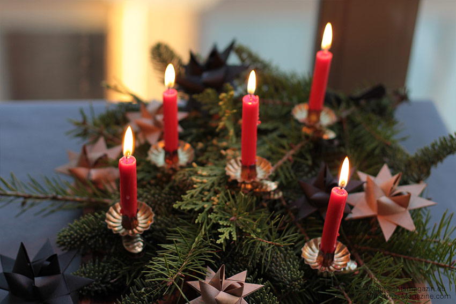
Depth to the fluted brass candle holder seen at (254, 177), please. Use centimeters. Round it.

61 cm

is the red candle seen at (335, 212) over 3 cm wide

No

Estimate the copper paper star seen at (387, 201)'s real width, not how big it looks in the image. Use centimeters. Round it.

7 cm

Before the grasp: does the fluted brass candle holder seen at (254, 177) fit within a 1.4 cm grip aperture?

No

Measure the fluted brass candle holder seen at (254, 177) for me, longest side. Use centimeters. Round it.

5 cm

